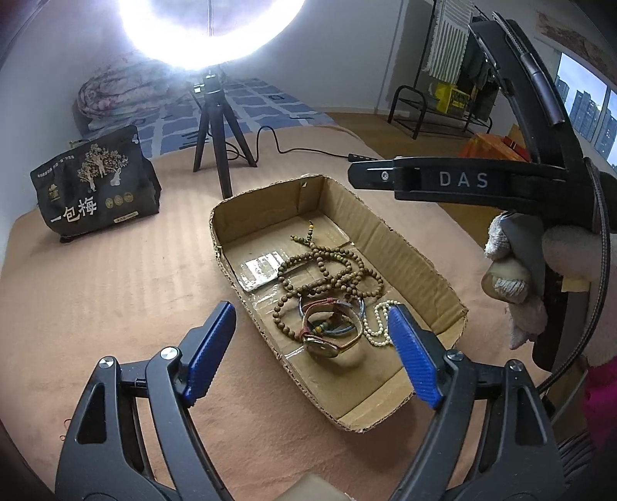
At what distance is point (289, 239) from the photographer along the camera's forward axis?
1.013 ft

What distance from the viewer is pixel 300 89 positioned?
4.990 ft

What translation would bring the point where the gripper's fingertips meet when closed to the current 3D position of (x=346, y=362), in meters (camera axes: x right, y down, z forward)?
(0.036, 0.083, 0.082)

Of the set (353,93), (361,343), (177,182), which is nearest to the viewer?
(361,343)

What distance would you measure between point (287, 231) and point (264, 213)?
4.0 cm

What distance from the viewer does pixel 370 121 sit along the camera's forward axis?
1.731 meters

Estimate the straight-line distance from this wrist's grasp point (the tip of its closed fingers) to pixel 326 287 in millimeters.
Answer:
131

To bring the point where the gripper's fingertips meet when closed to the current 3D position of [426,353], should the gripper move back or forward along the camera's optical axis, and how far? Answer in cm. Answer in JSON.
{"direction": "back", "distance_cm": 5.9}

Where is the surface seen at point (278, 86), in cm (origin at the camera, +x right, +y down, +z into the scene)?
(-22.4, -112.1, 142.8)

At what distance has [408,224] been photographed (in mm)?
373

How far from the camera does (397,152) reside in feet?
4.567

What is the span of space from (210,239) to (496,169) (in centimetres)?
31.4

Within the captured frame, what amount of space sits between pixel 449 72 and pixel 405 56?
0.448 m

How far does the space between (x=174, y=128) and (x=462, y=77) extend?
2.447 metres

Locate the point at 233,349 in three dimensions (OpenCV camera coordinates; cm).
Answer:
(-7.5, 10.6, 21.2)

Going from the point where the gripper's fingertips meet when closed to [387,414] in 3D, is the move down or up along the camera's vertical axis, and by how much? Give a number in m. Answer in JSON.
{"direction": "down", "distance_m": 0.088}

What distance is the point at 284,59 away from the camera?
4.202ft

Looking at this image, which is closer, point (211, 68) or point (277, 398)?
point (277, 398)

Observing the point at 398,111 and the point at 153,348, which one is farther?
the point at 398,111

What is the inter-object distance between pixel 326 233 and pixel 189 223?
0.660ft

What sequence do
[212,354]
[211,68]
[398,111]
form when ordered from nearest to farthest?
[212,354]
[211,68]
[398,111]

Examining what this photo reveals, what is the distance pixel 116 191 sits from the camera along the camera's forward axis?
0.874 ft

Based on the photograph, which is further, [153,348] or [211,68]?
[211,68]

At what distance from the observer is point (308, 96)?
159.0cm

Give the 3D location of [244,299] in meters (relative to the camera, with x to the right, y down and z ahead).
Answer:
(-0.054, 0.046, 0.189)

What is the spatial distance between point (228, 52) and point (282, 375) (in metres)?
0.404

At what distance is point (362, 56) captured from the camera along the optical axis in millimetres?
1456
